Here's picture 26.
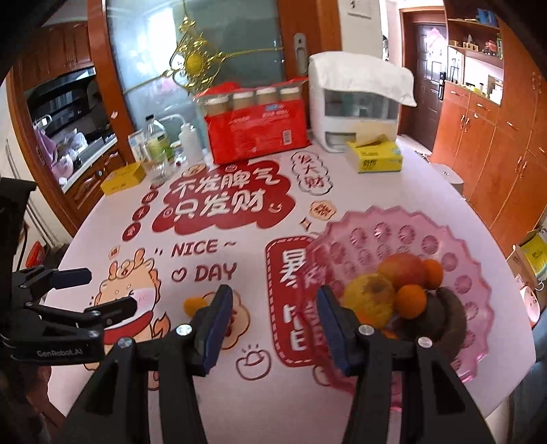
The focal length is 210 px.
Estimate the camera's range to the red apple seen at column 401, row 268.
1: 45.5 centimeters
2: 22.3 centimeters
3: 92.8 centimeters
2
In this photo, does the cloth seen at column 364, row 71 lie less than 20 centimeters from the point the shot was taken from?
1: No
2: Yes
1
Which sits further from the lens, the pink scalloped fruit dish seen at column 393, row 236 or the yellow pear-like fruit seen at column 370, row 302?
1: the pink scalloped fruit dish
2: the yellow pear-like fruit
1
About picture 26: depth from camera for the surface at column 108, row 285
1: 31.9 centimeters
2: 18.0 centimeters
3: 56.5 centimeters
1
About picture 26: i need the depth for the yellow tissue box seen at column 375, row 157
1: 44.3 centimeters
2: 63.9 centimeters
1
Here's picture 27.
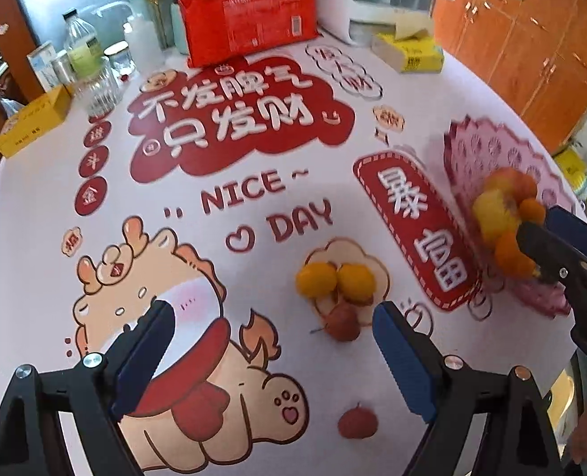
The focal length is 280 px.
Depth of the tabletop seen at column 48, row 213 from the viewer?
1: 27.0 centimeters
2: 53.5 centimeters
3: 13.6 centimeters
1
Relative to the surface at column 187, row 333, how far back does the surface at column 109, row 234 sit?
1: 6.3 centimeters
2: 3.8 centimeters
2
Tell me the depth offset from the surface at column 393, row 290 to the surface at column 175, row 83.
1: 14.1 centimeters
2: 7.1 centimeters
1
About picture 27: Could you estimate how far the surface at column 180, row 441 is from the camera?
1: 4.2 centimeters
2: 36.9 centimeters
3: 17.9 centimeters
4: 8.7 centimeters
3
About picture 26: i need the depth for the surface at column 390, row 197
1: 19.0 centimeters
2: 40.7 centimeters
2
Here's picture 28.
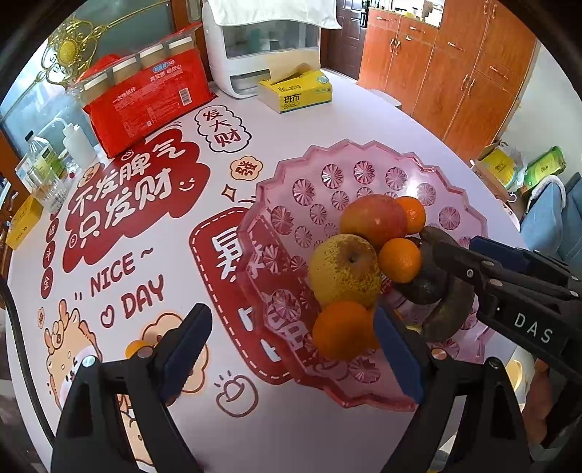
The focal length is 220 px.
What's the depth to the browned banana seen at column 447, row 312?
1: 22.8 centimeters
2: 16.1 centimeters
2
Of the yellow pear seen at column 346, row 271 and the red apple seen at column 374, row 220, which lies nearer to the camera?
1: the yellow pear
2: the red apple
1
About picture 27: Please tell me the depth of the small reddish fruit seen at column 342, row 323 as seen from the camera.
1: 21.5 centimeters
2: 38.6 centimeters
1
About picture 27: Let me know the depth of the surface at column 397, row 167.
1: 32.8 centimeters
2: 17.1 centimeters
1
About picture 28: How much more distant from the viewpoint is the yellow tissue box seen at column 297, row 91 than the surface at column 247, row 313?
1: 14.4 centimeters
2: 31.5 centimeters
1
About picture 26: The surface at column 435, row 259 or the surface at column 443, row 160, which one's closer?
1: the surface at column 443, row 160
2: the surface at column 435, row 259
2
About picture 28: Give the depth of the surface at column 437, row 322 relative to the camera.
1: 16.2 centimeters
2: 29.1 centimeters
1
